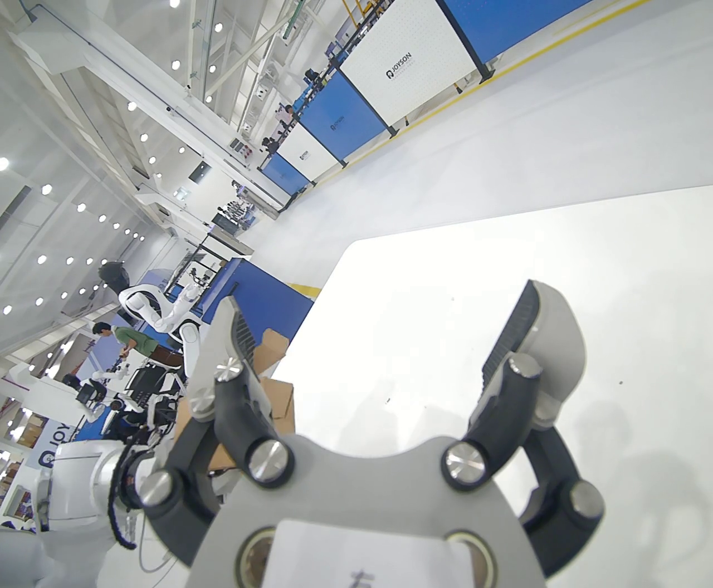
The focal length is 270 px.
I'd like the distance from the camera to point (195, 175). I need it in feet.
About 18.6 ft.

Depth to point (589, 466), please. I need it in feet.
It's about 0.8 ft away.

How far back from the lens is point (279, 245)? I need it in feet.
I'd say 16.0 ft.

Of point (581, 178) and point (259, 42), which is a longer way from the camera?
Point (259, 42), I'd say.

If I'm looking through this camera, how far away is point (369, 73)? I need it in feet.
It's 10.8 ft away.

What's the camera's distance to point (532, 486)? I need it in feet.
About 0.9 ft from the camera.

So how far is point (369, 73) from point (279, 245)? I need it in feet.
About 9.8 ft apart.

